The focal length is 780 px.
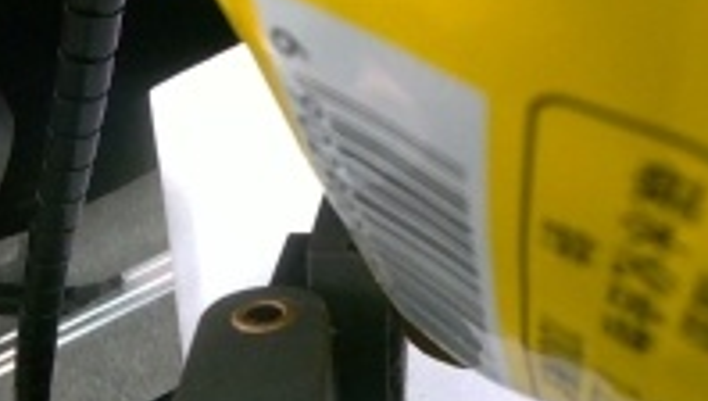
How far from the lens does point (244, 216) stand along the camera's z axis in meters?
0.31

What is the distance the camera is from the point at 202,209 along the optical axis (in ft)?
1.07

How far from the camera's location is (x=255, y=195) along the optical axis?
318mm

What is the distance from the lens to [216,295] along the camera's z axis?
29.1cm

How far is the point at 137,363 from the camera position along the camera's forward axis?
45.85 inches

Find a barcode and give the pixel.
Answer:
[391,170]

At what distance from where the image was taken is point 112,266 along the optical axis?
130.7 centimetres

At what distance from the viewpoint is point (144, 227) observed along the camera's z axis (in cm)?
133.8

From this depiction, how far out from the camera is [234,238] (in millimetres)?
307
